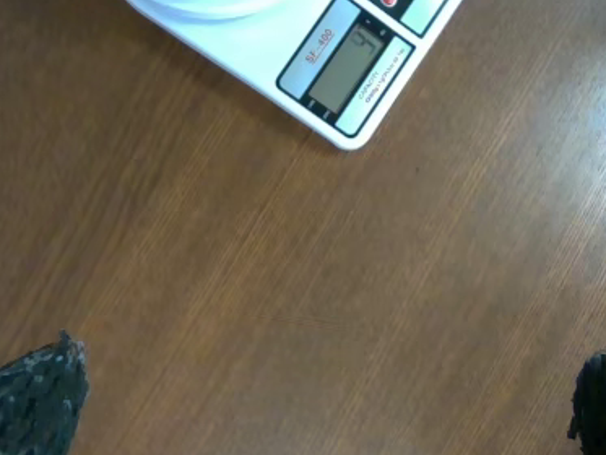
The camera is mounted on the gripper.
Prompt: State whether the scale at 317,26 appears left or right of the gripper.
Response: Left.

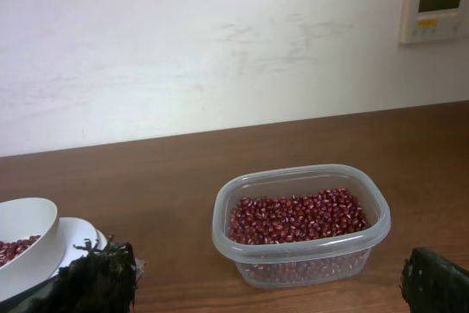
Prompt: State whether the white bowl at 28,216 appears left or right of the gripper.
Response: Left.

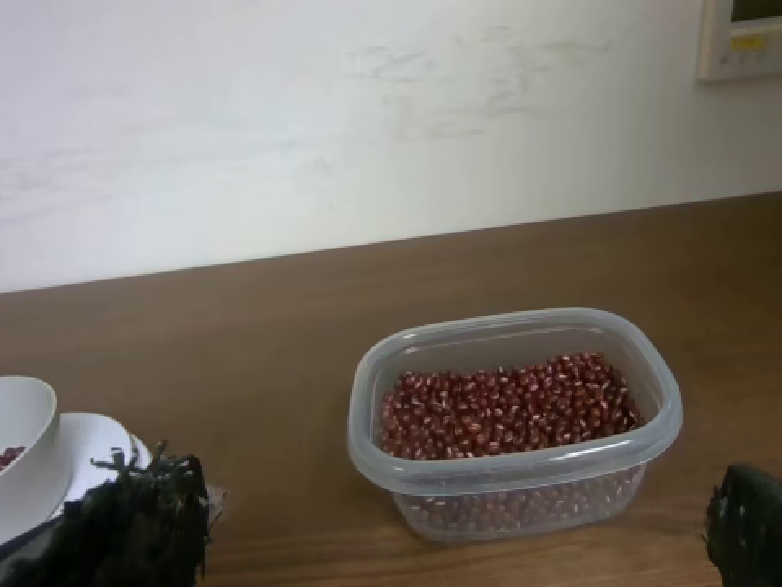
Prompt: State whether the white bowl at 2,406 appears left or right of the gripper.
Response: Left.

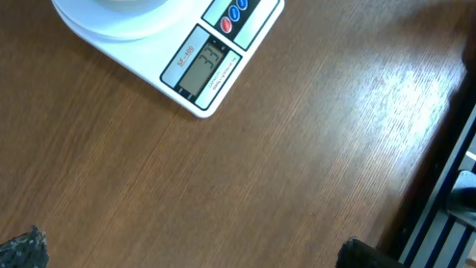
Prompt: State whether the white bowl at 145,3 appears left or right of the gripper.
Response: Left.

